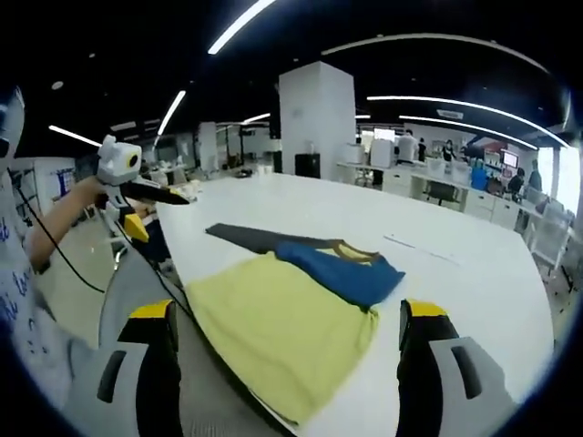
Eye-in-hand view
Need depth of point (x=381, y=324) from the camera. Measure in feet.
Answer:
0.9
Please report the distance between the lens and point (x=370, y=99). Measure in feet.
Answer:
14.5
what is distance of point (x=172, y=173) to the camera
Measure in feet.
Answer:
16.3
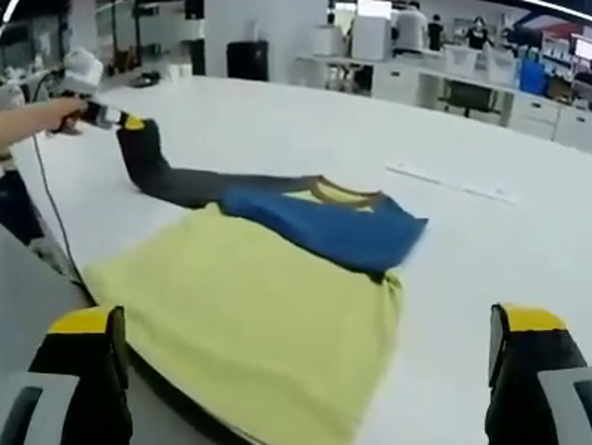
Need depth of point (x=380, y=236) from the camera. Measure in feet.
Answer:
1.5
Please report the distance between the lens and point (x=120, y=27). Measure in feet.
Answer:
15.5
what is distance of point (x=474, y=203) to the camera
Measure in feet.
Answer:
1.7
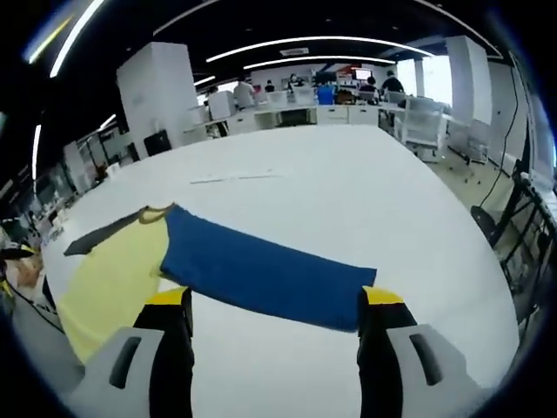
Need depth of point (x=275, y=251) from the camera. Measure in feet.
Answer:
0.9
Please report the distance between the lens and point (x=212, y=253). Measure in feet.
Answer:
0.9
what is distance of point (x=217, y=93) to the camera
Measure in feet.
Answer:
6.8
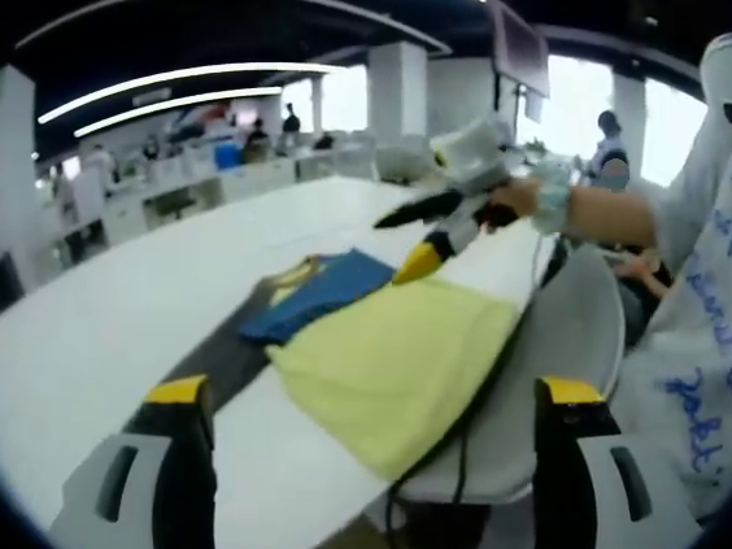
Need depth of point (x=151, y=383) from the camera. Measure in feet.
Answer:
1.0
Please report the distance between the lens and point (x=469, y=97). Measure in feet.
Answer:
13.4
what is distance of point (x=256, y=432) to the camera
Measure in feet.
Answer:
0.9
